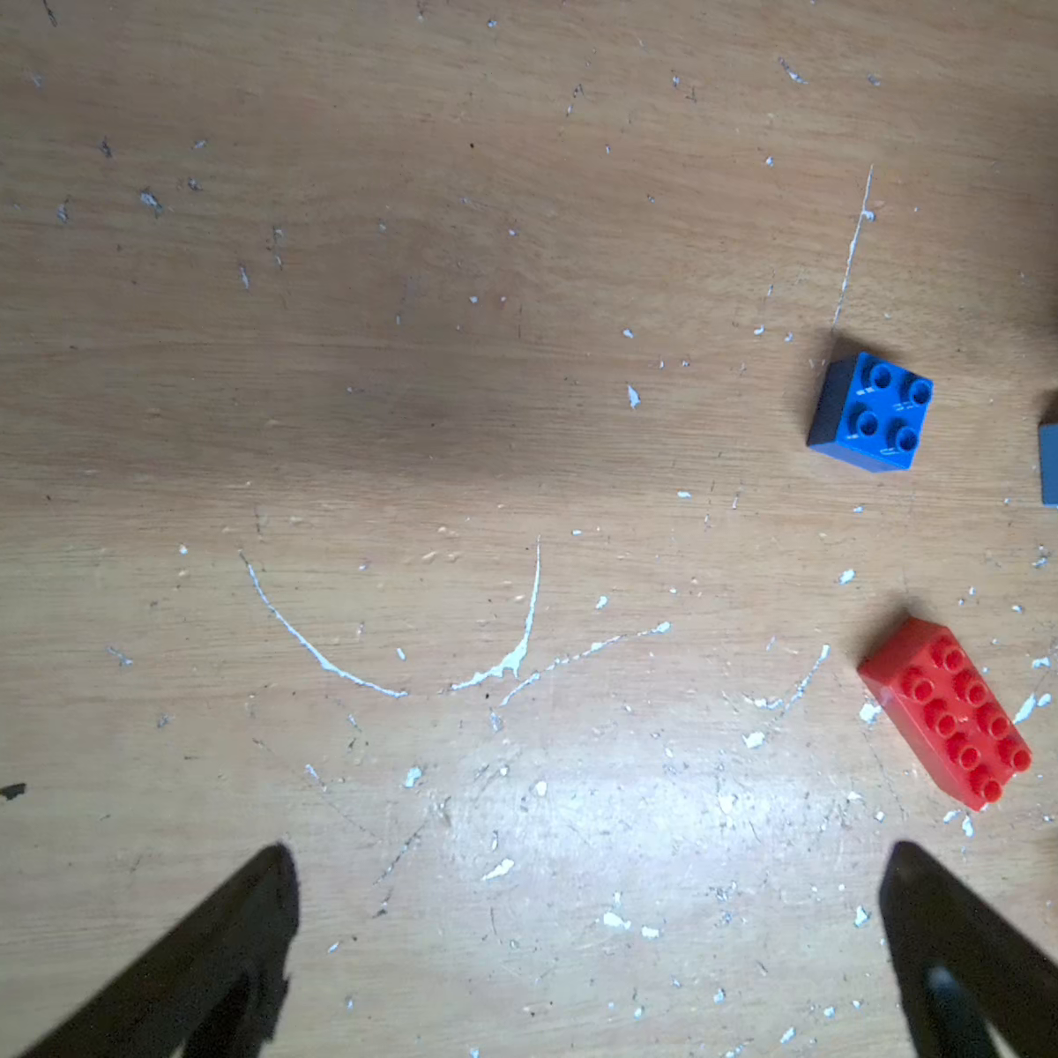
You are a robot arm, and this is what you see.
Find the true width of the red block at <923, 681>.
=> The width across the red block at <923, 681> works out to 3.5 cm.
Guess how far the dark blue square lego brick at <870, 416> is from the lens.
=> The dark blue square lego brick at <870, 416> has a depth from the camera of 21.3 cm.
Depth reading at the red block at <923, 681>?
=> From the viewpoint of this photo, the red block at <923, 681> is 22.3 cm away.
